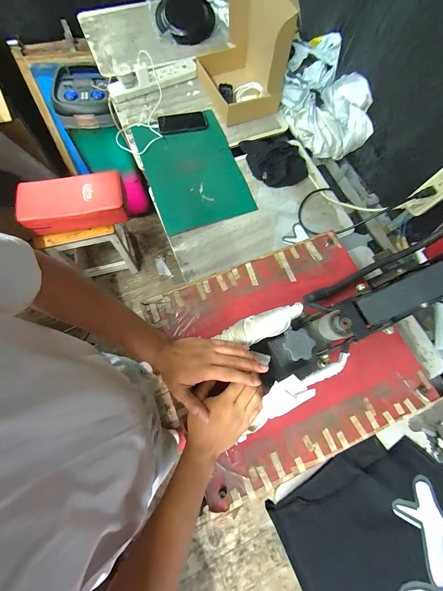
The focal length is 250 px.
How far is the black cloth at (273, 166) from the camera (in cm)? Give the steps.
Opposite edges: (247, 163), (306, 164)
Actual size across the line of sight ≈ 19.4 cm
Size in pixels = √((306 - 247)² + (164 - 163)²) = 59 px
Distance = focal length × actual size / size in pixels = 250 × 19.4 / 59 = 82.2 cm
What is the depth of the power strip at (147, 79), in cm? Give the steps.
Opposite edges: (107, 90), (195, 62)
Actual size across the line of sight ≈ 33.6 cm
Size in pixels = √((195 - 107)² + (90 - 62)²) = 92 px
Distance = focal length × actual size / size in pixels = 250 × 33.6 / 92 = 91.3 cm
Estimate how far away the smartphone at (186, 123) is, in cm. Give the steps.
Opposite edges: (158, 126), (207, 120)
Actual size across the line of sight ≈ 17.1 cm
Size in pixels = √((207 - 158)² + (126 - 120)²) = 49 px
Distance = focal length × actual size / size in pixels = 250 × 17.1 / 49 = 87.2 cm
